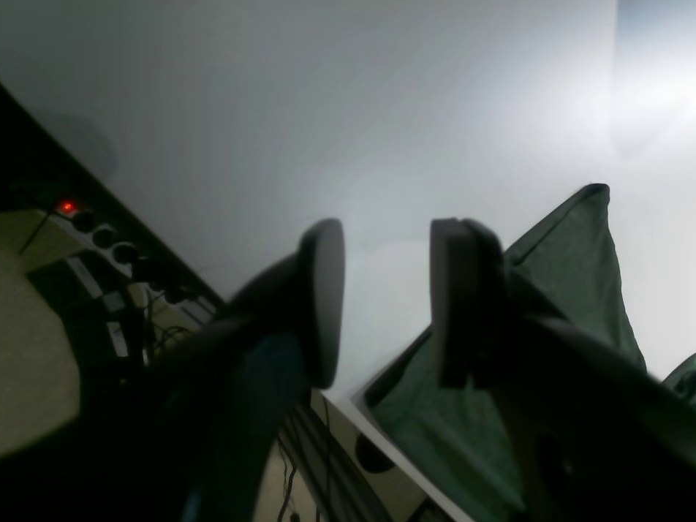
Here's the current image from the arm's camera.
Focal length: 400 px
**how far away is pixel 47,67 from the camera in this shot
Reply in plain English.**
Pixel 47,67 sits 7.5 inches from the camera.

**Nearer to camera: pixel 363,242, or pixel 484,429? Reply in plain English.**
Between pixel 363,242 and pixel 484,429, the one closer to the camera is pixel 363,242.

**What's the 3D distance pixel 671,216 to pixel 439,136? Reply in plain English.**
Taking depth into account, pixel 671,216 and pixel 439,136 are 13.7 inches apart.

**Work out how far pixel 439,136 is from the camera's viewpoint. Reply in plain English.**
Pixel 439,136 lies at roughly 11.2 inches from the camera.

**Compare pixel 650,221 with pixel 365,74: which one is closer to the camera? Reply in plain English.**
Of pixel 650,221 and pixel 365,74, the lower depth value goes to pixel 365,74.

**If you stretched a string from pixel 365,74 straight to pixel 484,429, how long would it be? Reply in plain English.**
The segment joining pixel 365,74 and pixel 484,429 has a length of 12.2 inches.

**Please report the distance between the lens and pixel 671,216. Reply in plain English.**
In camera coordinates, pixel 671,216 has a depth of 16.8 inches.

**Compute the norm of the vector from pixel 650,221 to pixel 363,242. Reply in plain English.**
Measured in 3D, the distance from pixel 650,221 to pixel 363,242 is 14.1 inches.

